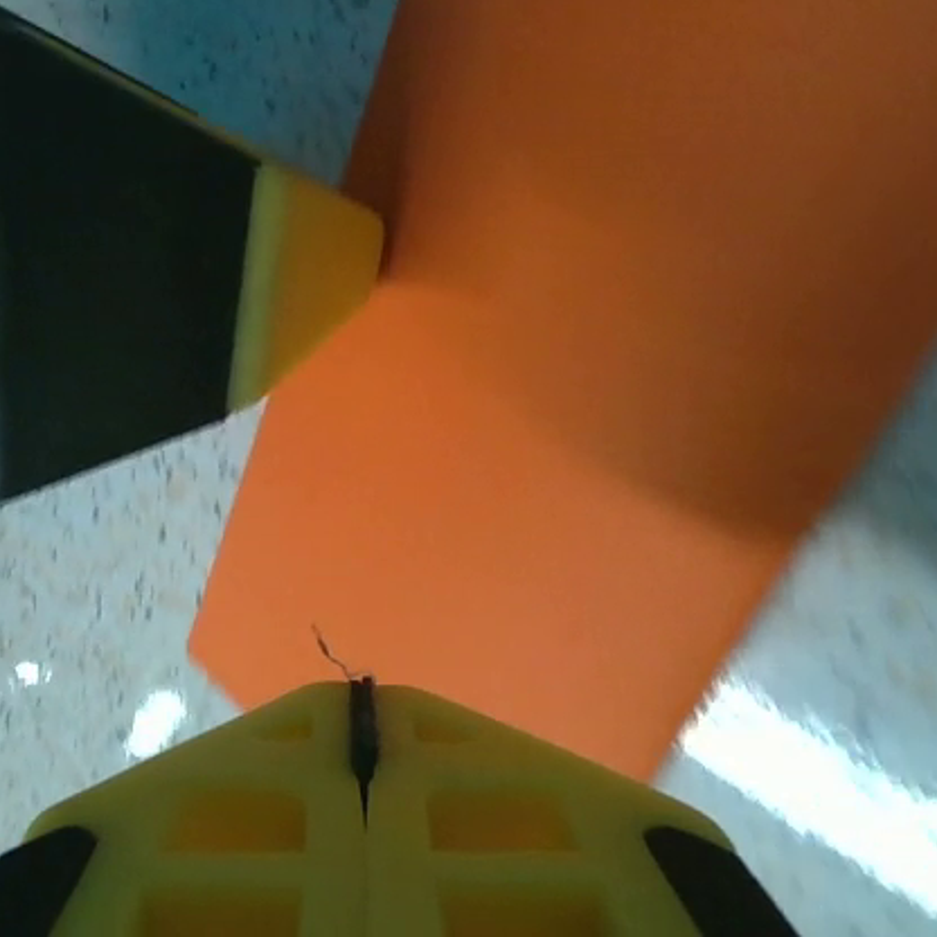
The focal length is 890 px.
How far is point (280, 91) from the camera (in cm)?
16.3
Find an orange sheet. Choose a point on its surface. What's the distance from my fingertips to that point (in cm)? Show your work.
Where the fingertips would meet: at (367, 733), depth: about 9.3 cm
Orange sheet: at (708, 127), depth: about 11.9 cm
Ahead = object depth - fingertip depth = 11.9 - 9.3 = 2.6 cm
Right of the fingertips: about 4.7 cm
Down from the fingertips: about -7.2 cm
Straight-line distance = sqrt(ahead^2 + right^2 + down^2) = sqrt(2.6^2 + 4.7^2 + (-7.2)^2) = 9.0 cm
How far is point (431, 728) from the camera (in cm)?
7.9
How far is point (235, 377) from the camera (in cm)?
12.1
